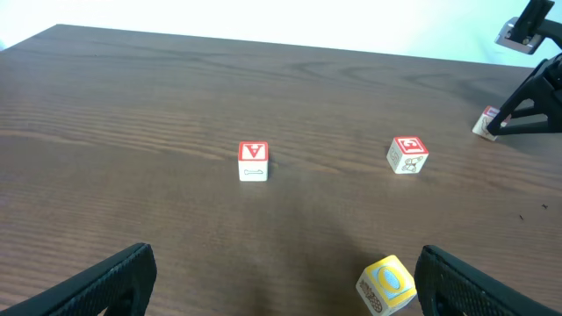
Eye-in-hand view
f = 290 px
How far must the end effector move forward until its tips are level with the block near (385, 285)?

about 2.8 inches

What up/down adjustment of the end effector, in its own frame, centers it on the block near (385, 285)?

down 3.8 inches

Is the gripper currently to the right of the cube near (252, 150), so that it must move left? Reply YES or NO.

YES

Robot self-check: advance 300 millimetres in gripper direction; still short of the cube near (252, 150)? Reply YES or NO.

NO

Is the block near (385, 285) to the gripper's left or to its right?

right

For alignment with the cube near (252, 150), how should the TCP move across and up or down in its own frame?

left 1.2 inches, down 2.0 inches

